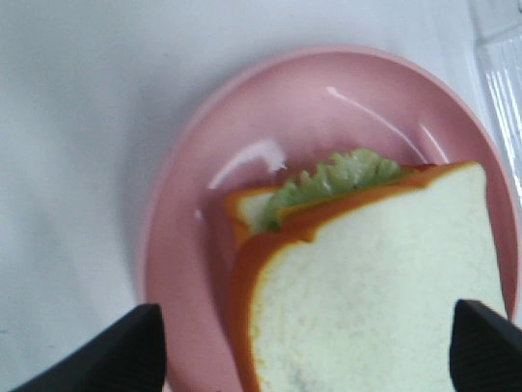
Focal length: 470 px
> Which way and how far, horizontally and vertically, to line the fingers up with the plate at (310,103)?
Shift 0.004 m right and 0.038 m up.
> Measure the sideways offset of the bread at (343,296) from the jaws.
Looks like 0.016 m right.
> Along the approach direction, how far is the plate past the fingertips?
About 0.137 m.
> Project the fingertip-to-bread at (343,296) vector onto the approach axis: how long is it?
Still 0.069 m.
